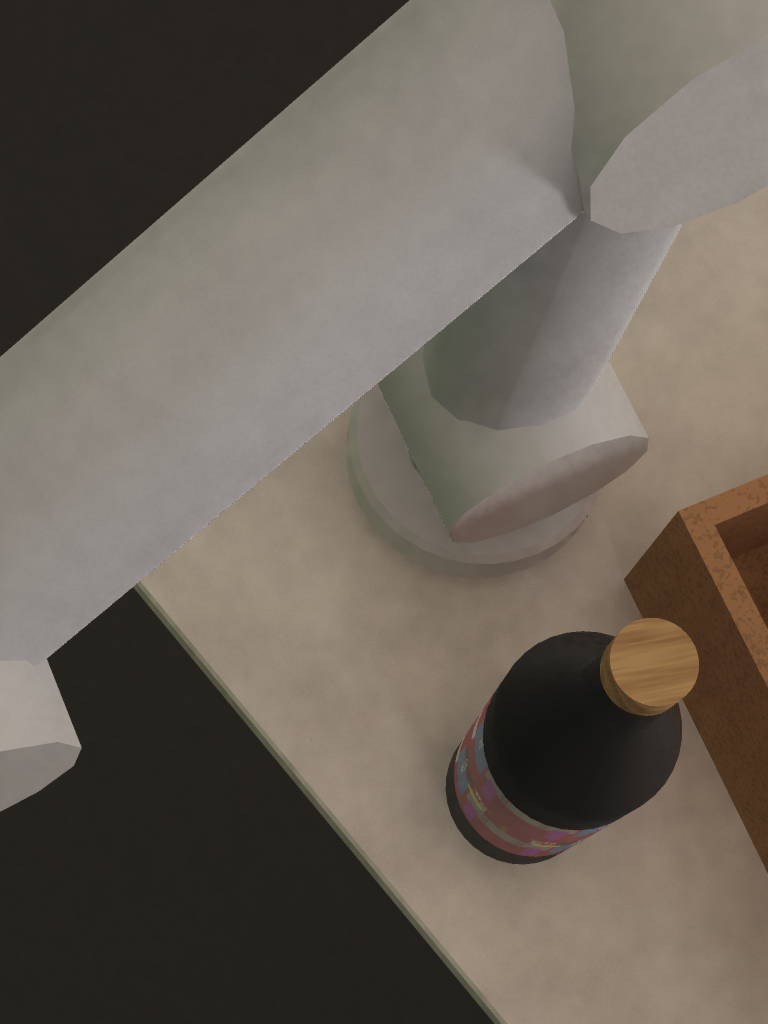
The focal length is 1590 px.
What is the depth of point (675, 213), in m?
0.492
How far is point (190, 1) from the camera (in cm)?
203.4
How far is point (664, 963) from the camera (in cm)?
79.3
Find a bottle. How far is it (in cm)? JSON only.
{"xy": [572, 740], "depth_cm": 59.3}
